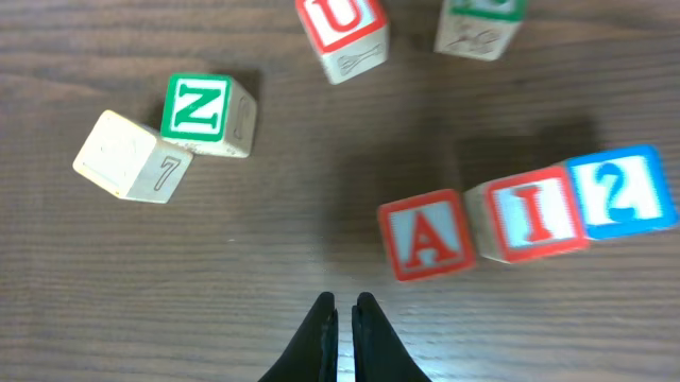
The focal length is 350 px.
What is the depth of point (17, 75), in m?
0.195
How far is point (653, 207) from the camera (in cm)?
11.9
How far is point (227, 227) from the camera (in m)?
0.169
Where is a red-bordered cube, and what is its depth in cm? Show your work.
Location: (523, 207)
Endpoints: (516, 175), (536, 258)
Apparent size = sqrt((536 - 516)^2 + (258 - 175)^2) = 85 px
Physical size ≈ 3.1 cm
Depth = focal length * physical size / apparent size = 350 * 3.1 / 85 = 12.8 cm
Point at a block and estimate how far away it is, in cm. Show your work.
Location: (131, 163)
Endpoints: (112, 194), (151, 130)
Apparent size = sqrt((151 - 112)^2 + (194 - 130)^2) = 75 px
Physical size ≈ 3.2 cm
Depth = focal length * physical size / apparent size = 350 * 3.2 / 75 = 14.9 cm
